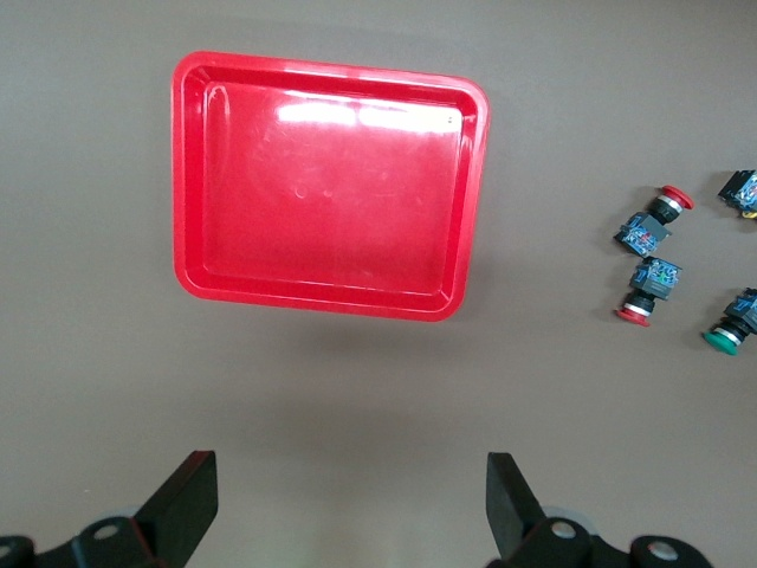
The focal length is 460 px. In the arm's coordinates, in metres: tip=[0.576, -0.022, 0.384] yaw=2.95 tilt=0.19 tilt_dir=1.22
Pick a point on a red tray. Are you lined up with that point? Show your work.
Red tray: pixel (329, 71)
Where the gripper would land: (382, 250)
Gap right in the image ≈ -0.051 m
Gap up in the image ≈ 0.193 m
Image right, in the arm's axes = (cos(yaw), sin(yaw)) = (cos(2.95), sin(2.95)) = (-0.982, 0.190)
Image up, in the arm's axes = (-sin(yaw), cos(yaw)) = (-0.190, -0.982)
Move = gap right * image right + gap up * image up = -0.051 * (-0.982, 0.190) + 0.193 * (-0.190, -0.982) = (0.013, -0.199) m
Target = tip + move = (0.576, -0.022) + (0.013, -0.199) = (0.589, -0.221) m
Length of the move = sqrt(0.013^2 + (-0.199)^2) = 0.199 m
Lined up (within 0.02 m)? 0.199 >= 0.02, so no
